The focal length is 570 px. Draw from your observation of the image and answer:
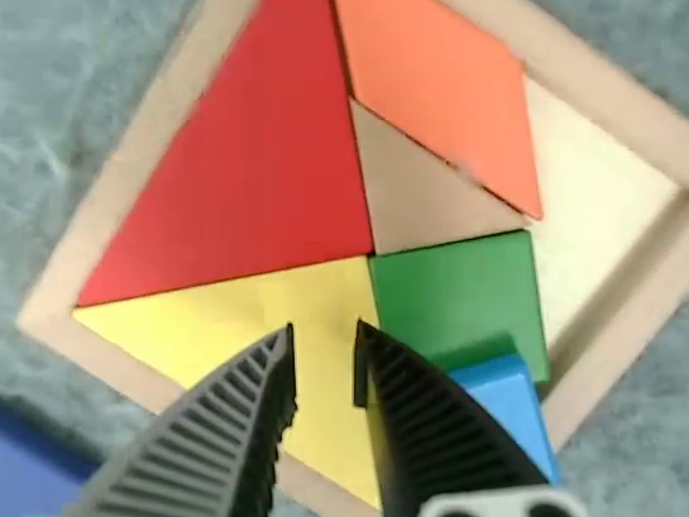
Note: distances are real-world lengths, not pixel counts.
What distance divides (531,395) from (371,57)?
0.078 meters

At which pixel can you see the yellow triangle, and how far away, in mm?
[202, 325], 130 mm

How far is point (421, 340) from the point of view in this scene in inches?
4.97

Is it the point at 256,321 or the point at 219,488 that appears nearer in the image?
the point at 219,488

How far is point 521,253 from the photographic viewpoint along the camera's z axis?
0.401ft

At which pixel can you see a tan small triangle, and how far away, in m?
[416,200], 0.122 m

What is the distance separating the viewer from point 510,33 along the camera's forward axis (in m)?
0.115

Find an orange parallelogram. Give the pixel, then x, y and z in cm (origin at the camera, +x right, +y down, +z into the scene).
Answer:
(435, 72), at (1.9, -3.8, 11.7)

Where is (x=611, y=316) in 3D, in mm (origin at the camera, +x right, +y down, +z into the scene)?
(59, 13, 124)

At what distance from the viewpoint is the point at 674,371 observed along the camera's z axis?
13.3 centimetres

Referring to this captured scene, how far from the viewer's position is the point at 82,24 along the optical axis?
0.127m

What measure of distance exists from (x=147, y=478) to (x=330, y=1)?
94 mm

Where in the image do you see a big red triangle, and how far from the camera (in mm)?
(253, 173), 123 mm

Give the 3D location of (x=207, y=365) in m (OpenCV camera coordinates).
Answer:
(-0.031, 0.025, 0.131)

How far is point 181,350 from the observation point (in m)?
0.131

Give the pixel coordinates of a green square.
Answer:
[460,292]

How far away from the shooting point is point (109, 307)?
0.130 m

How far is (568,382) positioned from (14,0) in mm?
148

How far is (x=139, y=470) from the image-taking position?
0.084m

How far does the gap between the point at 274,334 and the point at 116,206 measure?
4.5 cm

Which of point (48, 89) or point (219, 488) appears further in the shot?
point (48, 89)
